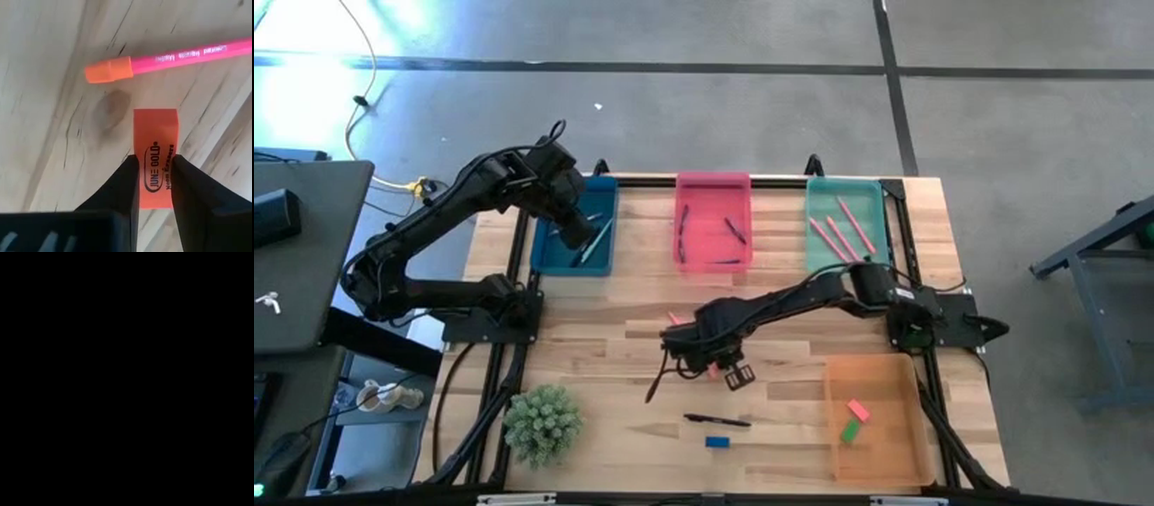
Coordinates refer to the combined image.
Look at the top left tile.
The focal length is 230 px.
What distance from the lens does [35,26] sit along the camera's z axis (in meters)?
0.116

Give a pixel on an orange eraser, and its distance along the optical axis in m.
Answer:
[155, 148], 0.095 m

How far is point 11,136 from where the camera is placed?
0.453 ft

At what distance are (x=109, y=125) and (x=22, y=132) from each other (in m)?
0.052

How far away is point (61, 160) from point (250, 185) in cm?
12.4

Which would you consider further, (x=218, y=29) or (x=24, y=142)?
(x=24, y=142)

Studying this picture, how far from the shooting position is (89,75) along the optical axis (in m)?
0.118

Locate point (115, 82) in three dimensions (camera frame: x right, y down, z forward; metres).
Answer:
(-0.005, -0.024, 0.125)

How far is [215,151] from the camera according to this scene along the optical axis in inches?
5.45

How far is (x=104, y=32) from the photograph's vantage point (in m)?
0.116

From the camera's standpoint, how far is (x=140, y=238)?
0.165 metres

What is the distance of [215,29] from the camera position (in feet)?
0.372

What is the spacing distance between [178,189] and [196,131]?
0.187ft

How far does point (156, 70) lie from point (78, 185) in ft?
0.286

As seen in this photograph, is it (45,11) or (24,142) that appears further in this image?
(24,142)

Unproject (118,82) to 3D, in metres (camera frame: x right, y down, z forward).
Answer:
(-0.004, -0.024, 0.125)

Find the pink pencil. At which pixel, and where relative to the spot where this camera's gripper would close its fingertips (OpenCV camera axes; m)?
[236, 46], offset (0.041, -0.059, 0.004)

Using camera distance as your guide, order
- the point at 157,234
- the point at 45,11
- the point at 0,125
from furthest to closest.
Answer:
the point at 157,234 → the point at 0,125 → the point at 45,11

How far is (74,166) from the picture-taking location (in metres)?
0.144
